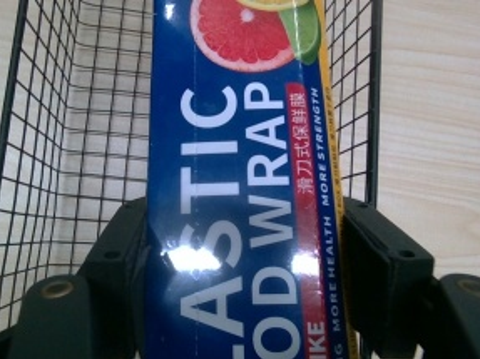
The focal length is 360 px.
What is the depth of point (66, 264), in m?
0.21
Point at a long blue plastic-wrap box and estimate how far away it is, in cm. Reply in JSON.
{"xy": [246, 209], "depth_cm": 8.1}
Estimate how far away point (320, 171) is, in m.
0.08
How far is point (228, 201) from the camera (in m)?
0.08
